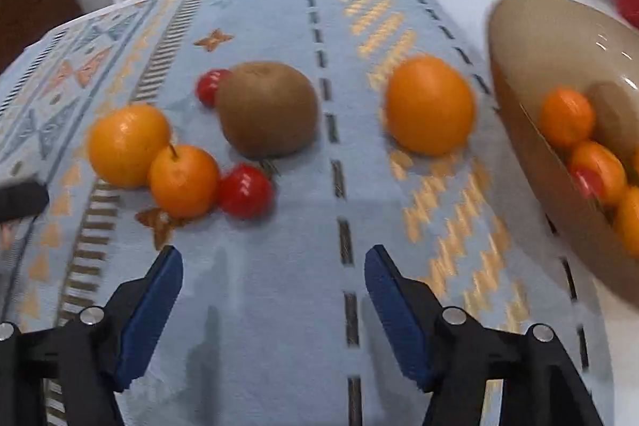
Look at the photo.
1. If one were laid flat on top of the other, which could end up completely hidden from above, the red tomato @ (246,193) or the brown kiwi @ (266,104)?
the red tomato
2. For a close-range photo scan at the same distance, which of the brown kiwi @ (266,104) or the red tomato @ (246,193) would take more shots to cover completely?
the brown kiwi
